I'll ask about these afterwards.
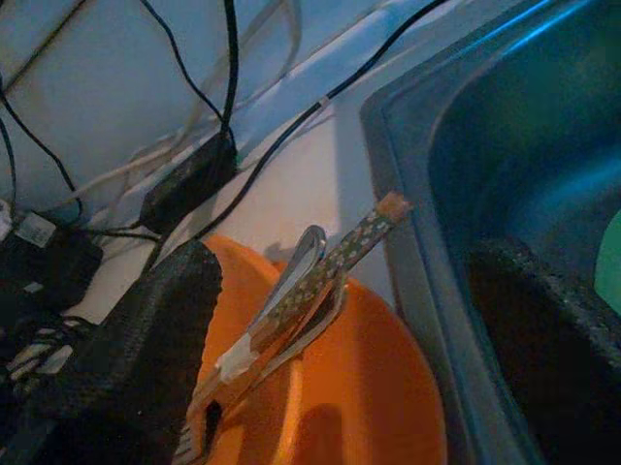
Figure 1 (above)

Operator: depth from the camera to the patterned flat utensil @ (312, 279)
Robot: 5.1 inches
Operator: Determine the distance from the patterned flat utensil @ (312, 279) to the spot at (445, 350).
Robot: 3.5 inches
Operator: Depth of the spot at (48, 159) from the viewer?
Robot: 17.9 inches
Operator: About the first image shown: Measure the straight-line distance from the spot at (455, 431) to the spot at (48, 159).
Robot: 19.6 inches
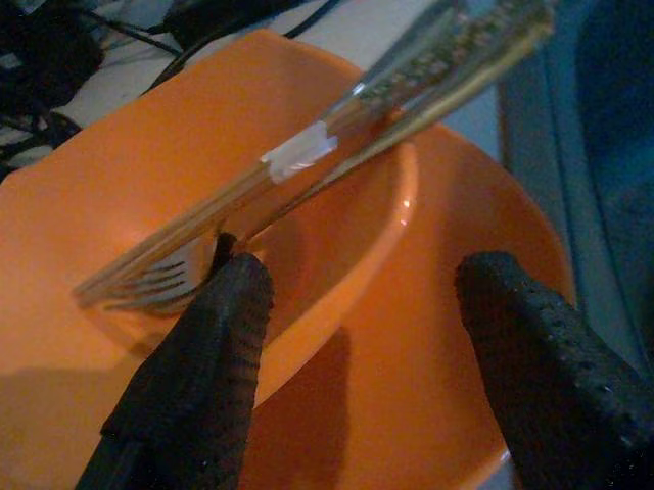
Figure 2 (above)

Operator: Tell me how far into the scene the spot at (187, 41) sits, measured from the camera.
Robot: 14.8 inches
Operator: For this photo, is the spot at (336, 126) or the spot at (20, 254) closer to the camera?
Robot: the spot at (336, 126)
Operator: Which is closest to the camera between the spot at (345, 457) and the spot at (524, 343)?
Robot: the spot at (524, 343)
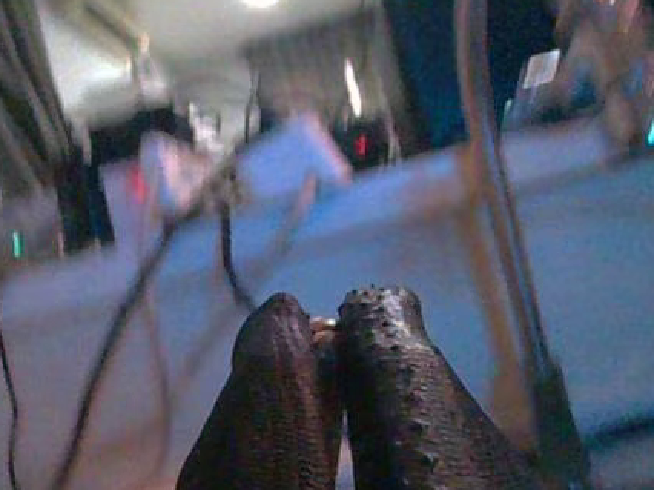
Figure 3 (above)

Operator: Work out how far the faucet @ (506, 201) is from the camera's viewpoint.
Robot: 15.7 inches
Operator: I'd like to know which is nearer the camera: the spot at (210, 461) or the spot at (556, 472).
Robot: the spot at (210, 461)
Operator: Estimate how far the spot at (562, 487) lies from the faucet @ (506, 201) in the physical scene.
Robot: 7.5 inches
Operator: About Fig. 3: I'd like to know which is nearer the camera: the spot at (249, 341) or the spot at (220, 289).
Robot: the spot at (249, 341)
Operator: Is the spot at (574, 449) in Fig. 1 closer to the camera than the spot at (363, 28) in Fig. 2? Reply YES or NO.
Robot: YES
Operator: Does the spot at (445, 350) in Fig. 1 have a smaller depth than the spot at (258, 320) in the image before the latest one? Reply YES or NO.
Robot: NO
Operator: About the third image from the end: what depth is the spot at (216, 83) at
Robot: 14.8 inches
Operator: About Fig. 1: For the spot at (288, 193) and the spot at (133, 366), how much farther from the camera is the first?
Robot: 10.9 inches
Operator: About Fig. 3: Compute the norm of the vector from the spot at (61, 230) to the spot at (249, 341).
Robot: 19.1 inches
